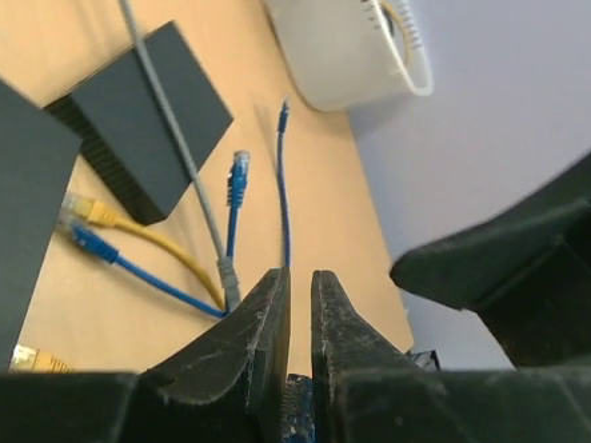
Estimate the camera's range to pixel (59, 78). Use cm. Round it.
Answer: ~34 centimeters
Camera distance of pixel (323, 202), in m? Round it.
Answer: ~0.67 meters
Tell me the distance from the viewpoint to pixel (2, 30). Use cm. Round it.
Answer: ~31 centimeters
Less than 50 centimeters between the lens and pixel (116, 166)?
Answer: Yes
